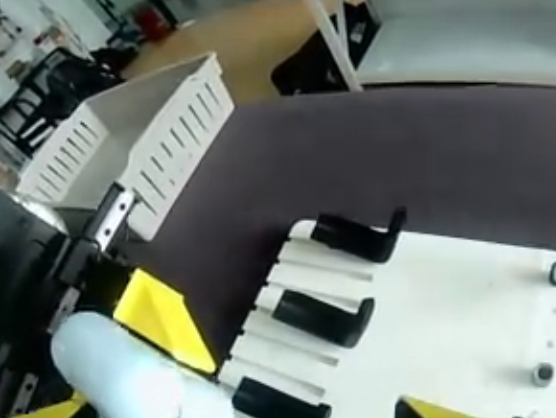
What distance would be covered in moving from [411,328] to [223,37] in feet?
11.02

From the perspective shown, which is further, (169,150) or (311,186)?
(169,150)

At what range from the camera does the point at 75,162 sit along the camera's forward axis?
2.122 feet

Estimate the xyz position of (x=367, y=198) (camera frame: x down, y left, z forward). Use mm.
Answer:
(-9, -70, 314)

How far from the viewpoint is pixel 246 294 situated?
1.007 ft

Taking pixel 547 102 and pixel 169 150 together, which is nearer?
pixel 547 102

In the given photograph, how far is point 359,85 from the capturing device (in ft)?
5.26

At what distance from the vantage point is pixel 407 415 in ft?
0.31

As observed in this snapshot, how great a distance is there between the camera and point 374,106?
1.266 ft

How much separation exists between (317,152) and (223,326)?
0.598 feet

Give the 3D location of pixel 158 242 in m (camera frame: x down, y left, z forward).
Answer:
(0.033, 0.123, 0.406)

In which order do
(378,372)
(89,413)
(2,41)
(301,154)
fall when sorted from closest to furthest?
(89,413) → (378,372) → (301,154) → (2,41)

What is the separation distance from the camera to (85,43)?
4112 mm

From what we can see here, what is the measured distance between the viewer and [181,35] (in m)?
3.87

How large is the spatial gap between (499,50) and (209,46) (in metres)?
2.44

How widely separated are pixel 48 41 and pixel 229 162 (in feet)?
14.96

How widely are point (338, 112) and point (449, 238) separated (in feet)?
0.67

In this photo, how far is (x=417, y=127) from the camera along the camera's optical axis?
0.34 m

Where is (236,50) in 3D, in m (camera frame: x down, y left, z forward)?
(-1.167, 0.287, 2.808)

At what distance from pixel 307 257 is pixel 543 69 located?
4.341 ft

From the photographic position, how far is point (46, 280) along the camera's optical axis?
0.541 ft

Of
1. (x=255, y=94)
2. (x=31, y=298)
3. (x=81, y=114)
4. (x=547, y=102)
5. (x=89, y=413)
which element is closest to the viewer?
(x=89, y=413)

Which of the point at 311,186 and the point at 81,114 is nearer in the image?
the point at 311,186
